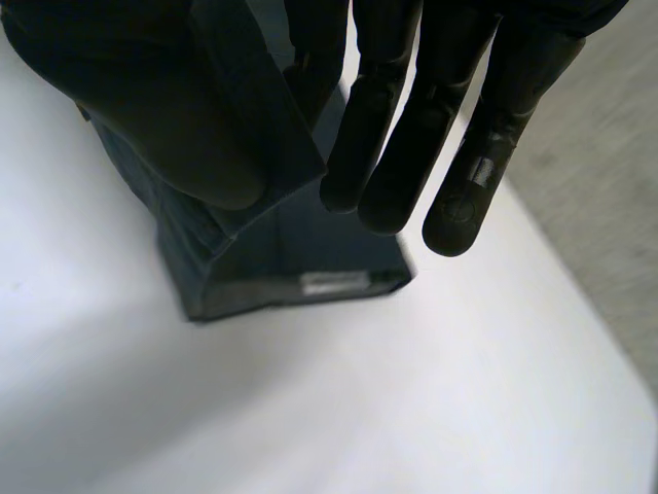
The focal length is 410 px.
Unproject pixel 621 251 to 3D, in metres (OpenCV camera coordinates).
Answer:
(0.468, 0.013, 0.634)

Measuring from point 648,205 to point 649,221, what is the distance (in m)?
0.025

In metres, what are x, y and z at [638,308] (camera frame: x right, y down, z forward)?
(0.498, 0.103, 0.636)

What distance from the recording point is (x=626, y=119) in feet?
1.930

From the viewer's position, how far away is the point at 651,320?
63.0cm

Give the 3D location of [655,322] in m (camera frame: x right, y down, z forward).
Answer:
(0.516, 0.123, 0.627)

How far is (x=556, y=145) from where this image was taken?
2.155 ft

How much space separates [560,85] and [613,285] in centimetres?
33.2

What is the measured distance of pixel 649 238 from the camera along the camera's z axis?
60.6cm

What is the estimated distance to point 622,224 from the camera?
625 millimetres

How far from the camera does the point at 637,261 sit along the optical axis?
0.623 m

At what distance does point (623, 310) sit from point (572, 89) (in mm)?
363

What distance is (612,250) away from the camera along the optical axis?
2.106 feet

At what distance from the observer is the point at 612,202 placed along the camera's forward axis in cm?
62.6

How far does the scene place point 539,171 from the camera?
2.243ft
